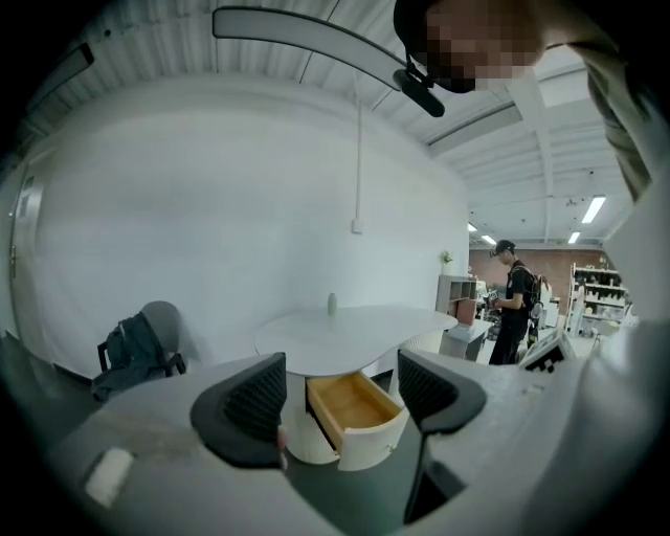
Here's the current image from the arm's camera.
In this picture, how far from the camera is the drawer seen at column 354, row 410 in mm? Roughly is fine. Say it as you would aloud. Four hundred sixty-three millimetres
Measure how far the table seen at column 351, row 330 and the spot at column 236, row 140 are from each other. [mm] Roughly is fine. Say it as you would aloud. One thousand two hundred seventy-six millimetres
Quick check: how far is the spot at column 293, row 192 from the drawer seen at column 354, row 410 in mm? Roughly is fine. Say it as you would aloud. One thousand one hundred thirty-three millimetres
What's the spatial distance between the spot at column 195, row 340 and the spot at column 304, row 231 in mm? Roughly is fine. Say it as you would aloud. Nine hundred sixteen millimetres
Identify the one closer to the camera: the table seen at column 351, row 330 or the spot at column 250, row 342. The table seen at column 351, row 330
Nearer to camera: the spot at column 195, row 340, or the spot at column 471, row 213? The spot at column 195, row 340
Based on this photo, what's the distance between the spot at column 415, row 153 and the spot at column 471, row 213 in mm? Roughly is fine. Say it as you would aloud. Three thousand two hundred twenty-nine millimetres
